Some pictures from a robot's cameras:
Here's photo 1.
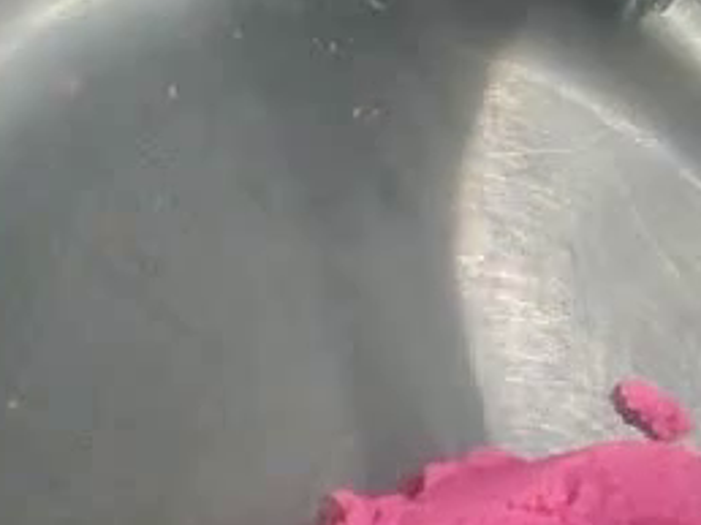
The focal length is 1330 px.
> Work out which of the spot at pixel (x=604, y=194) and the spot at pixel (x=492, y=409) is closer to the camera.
The spot at pixel (x=492, y=409) is closer to the camera.
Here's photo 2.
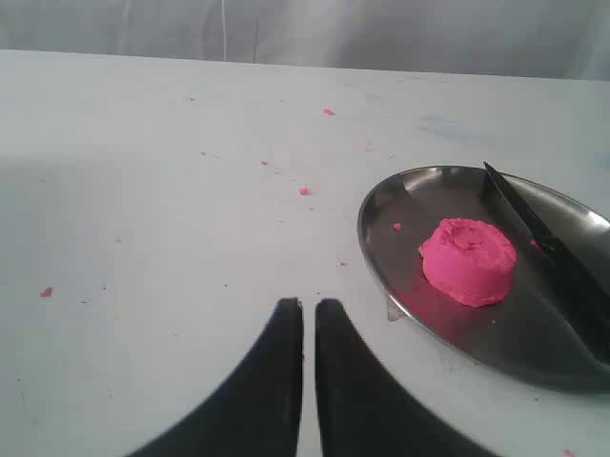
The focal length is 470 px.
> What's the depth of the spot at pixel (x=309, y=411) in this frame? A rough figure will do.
It's about 27 cm away.
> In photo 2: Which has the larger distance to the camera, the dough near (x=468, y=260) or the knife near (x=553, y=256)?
I think the knife.
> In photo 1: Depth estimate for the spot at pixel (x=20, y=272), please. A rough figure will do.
Estimated at 17 cm.
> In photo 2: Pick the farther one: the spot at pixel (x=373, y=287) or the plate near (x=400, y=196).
The plate near (x=400, y=196) is the more distant one.
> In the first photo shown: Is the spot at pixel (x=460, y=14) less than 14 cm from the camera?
no
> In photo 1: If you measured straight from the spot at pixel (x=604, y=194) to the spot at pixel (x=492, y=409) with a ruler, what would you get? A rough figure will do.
Around 6 cm.
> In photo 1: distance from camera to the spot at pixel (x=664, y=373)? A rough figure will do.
Around 23 cm.
